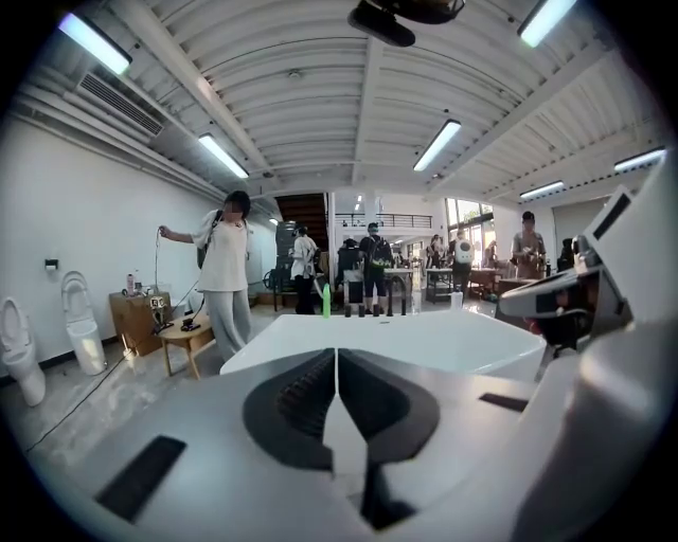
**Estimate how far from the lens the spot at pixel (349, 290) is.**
9.5 feet.

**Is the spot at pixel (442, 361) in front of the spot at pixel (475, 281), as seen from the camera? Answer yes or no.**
Yes.

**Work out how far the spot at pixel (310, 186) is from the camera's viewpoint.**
10.4 feet.

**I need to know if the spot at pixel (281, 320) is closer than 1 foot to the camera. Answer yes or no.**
No.

